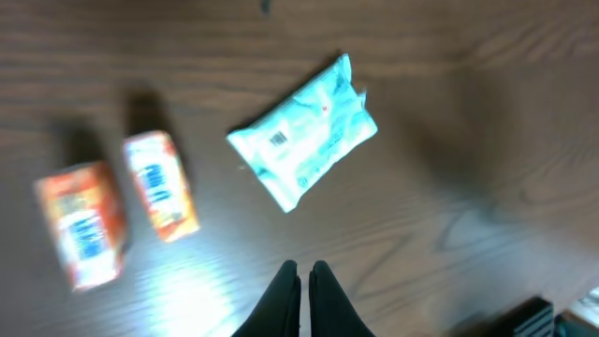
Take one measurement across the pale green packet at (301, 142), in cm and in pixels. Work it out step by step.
Actual span: about 12.2 cm
Edge pixels: (256, 174), (365, 98)
Apparent span = sqrt((365 - 256)^2 + (174 - 98)^2) = 133 px
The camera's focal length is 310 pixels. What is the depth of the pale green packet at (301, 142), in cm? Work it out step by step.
Depth = focal length * actual span / apparent span = 310 * 12.2 / 133 = 28.4 cm
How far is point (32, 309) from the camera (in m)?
0.223
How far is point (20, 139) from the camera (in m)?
0.207
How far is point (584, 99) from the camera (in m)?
0.484
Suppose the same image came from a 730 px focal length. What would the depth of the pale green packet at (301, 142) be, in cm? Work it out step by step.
Depth = focal length * actual span / apparent span = 730 * 12.2 / 133 = 67.0 cm
